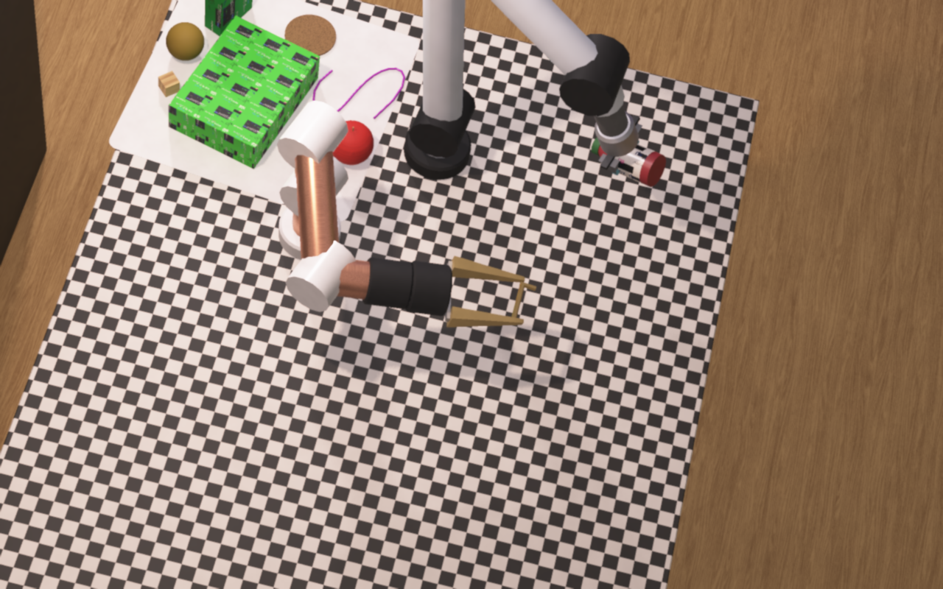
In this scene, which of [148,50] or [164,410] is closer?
[164,410]

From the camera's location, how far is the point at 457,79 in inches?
141.69

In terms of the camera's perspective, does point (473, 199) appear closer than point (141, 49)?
Yes

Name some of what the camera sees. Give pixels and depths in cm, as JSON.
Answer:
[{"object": "hex key", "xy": [519, 296], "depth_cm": 349.7}, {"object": "box", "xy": [244, 92], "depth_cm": 375.5}]

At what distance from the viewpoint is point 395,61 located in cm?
390.5

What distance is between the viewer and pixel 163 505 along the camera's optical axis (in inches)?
134.62

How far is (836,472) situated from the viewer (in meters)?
4.446

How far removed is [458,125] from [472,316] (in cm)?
39.9

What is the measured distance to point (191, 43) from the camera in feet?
12.481

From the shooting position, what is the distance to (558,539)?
3.467 m

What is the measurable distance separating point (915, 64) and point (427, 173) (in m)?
1.669

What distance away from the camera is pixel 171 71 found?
3.805 meters

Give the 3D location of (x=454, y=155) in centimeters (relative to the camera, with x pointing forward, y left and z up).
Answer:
(377.4, 2.8, 23.6)

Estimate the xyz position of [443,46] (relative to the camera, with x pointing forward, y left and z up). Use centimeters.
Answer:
(351.3, 4.4, 39.3)

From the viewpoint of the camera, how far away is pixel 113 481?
343.1 centimetres

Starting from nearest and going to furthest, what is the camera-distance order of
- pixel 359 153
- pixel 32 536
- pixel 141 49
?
pixel 32 536 → pixel 359 153 → pixel 141 49

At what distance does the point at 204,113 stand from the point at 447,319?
0.600 metres

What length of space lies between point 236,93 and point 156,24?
113.4 centimetres
